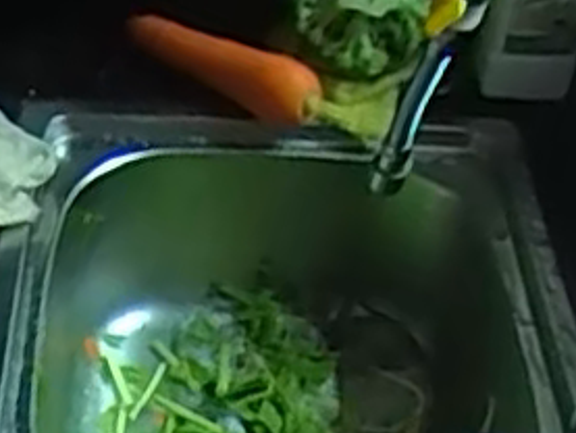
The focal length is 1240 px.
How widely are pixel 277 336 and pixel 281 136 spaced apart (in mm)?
181

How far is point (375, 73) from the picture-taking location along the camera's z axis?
1.08 meters

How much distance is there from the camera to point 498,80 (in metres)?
1.12

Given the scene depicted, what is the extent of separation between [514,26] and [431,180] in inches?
6.00

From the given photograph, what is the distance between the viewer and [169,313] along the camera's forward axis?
111.6cm

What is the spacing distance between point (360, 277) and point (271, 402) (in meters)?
0.15

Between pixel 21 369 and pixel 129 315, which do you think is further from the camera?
pixel 129 315

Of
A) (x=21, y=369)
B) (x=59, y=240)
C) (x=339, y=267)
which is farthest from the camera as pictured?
(x=339, y=267)

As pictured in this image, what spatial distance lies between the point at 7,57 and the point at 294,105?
0.32 metres

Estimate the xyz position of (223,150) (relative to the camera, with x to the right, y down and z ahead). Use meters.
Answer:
(-0.055, -0.056, 1.065)

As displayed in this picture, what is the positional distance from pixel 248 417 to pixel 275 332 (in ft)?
0.34

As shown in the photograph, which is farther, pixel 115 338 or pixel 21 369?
pixel 115 338

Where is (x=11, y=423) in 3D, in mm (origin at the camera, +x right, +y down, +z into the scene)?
(-181, 135, 793)

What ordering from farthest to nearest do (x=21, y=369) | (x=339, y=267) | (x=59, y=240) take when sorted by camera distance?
(x=339, y=267) → (x=59, y=240) → (x=21, y=369)

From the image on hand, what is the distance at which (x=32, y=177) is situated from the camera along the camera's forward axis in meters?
0.96

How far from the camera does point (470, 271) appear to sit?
1.07m

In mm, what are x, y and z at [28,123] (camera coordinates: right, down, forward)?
(-221, -79, 1048)

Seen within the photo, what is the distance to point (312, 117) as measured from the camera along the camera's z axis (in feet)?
3.45

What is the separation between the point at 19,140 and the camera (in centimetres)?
97.9

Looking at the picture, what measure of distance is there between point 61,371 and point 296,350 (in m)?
0.20

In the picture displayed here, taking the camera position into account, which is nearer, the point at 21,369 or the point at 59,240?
the point at 21,369

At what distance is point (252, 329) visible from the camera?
3.678 ft

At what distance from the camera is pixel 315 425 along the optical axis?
1.01 m
